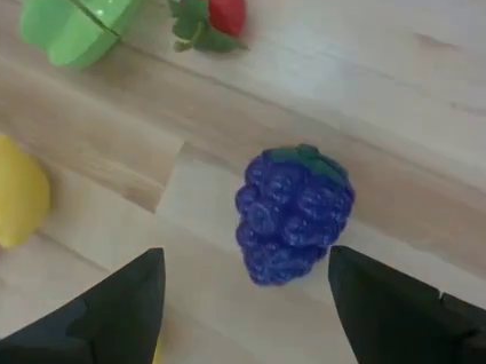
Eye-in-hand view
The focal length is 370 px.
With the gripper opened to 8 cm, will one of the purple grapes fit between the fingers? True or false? true
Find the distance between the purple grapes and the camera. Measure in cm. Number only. 14.3
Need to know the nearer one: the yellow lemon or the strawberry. strawberry
